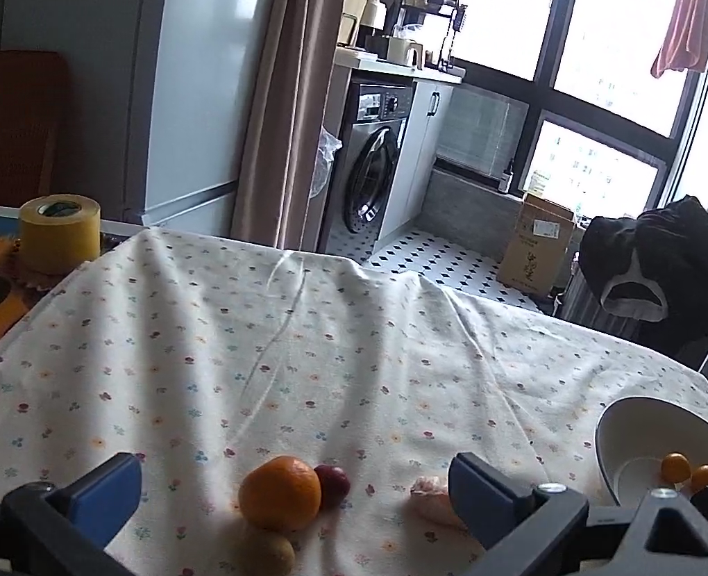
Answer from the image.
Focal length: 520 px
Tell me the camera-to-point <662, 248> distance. Point <662, 248> sits 1.127 metres from the camera.
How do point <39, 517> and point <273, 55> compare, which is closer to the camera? Out of point <39, 517> and point <273, 55>, closest to the camera is point <39, 517>.
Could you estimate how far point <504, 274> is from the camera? Along the camera's viewing axis, point <504, 274> is 2.570 metres out.
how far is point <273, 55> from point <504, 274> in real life Between point <504, 274> and point <273, 55>, the distance is 1.800 metres.
